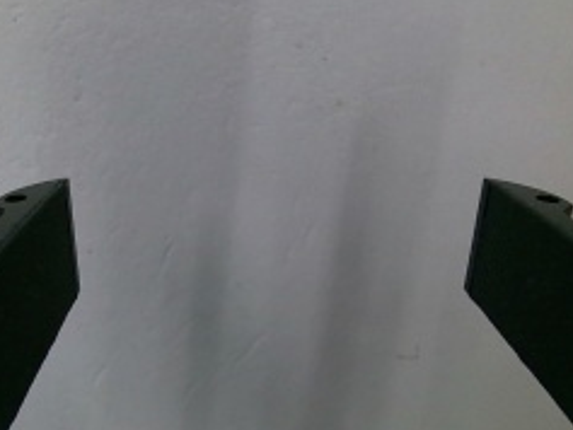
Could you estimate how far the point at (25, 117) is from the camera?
0.156 m

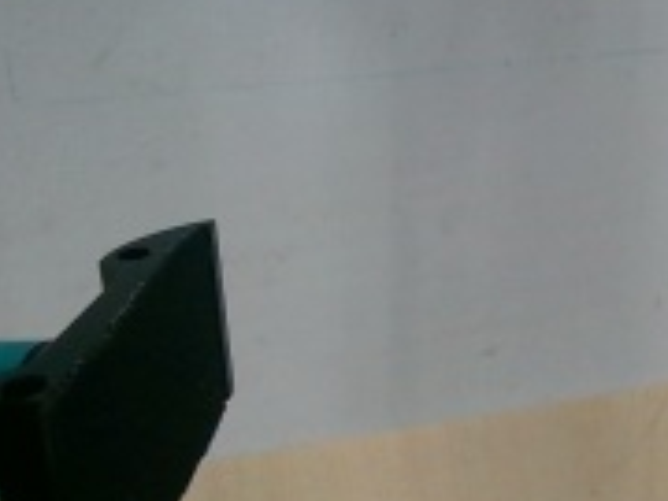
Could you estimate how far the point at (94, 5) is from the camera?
0.236 m

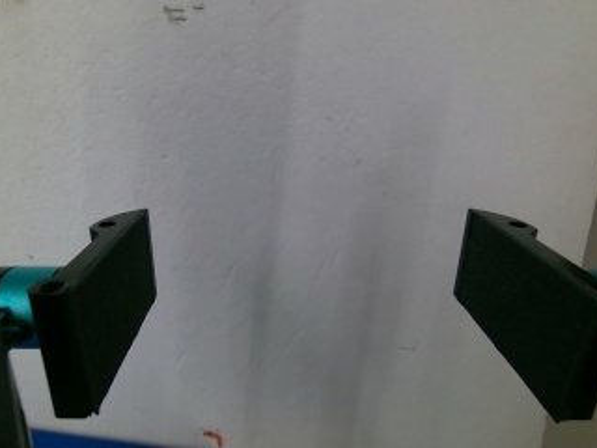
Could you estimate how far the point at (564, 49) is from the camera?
0.150 m

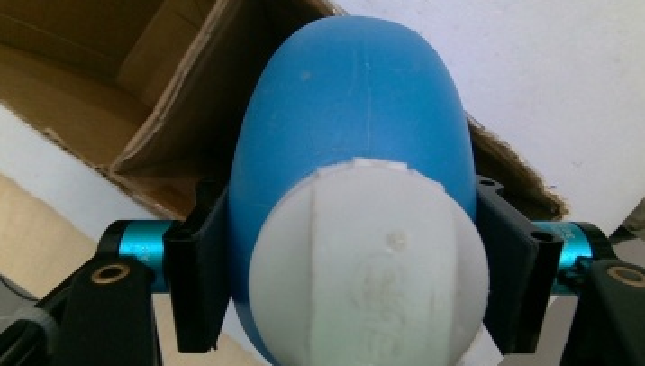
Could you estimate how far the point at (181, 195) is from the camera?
0.167 m

